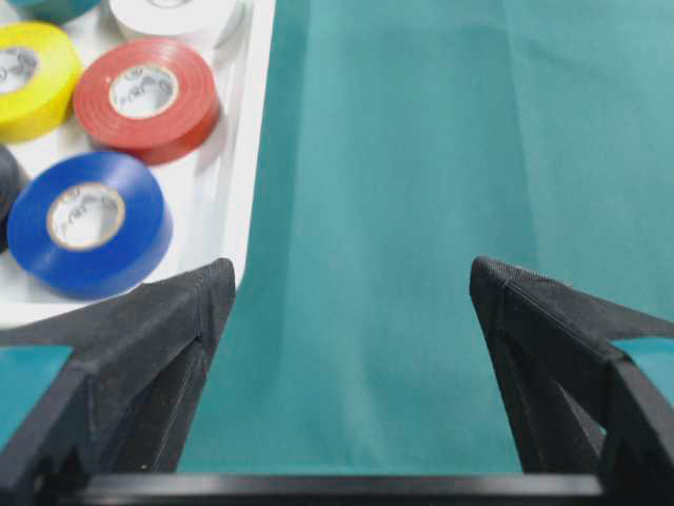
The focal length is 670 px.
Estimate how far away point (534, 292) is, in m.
0.13
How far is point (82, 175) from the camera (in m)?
0.33
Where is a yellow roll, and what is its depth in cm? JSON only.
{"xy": [40, 67], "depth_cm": 36.9}
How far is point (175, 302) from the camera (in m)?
0.13
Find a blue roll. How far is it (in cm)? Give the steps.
Location: (90, 229)
Edge pixels: (19, 263), (160, 192)
Size in pixels = sqrt((160 - 19)**2 + (263 - 192)**2) = 158 px
Physical size ~ 7.3 cm
Depth = focal length * physical size / size in pixels = 670 * 7.3 / 158 = 31.0 cm
